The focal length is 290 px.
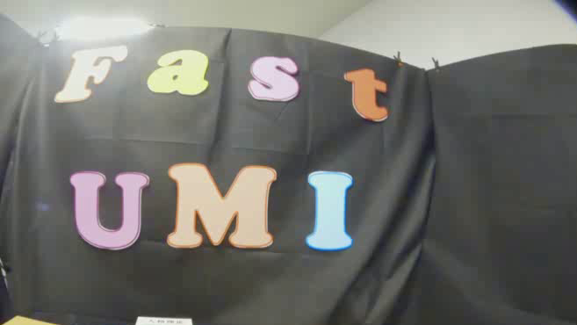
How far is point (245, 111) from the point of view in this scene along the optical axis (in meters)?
1.061

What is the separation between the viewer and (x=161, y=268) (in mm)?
842

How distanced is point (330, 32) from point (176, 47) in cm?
165.9

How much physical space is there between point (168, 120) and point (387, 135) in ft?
2.787

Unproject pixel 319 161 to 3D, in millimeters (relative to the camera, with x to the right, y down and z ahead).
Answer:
(113, -8, 1063)

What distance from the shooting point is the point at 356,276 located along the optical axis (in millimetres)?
960

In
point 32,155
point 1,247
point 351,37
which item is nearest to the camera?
point 1,247

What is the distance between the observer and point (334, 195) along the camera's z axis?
103.6 cm

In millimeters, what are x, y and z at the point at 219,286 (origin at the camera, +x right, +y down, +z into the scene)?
(-232, 479, 869)

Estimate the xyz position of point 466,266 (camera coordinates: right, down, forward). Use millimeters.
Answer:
(658, 367, 827)

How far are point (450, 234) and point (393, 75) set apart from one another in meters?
0.821

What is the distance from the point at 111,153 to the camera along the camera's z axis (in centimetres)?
91.2

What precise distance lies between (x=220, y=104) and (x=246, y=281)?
74.3 centimetres

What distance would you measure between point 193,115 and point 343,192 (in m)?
0.637

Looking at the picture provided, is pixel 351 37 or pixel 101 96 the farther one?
pixel 351 37

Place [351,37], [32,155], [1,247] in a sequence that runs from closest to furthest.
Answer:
[1,247]
[32,155]
[351,37]

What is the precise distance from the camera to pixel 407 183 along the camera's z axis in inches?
42.45

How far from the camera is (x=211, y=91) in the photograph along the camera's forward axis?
1059 mm

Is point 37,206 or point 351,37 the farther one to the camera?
point 351,37

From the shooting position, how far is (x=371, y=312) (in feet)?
3.050

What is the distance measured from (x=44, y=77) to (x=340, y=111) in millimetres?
1346

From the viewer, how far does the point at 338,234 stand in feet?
3.286

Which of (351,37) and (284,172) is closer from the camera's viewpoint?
(284,172)
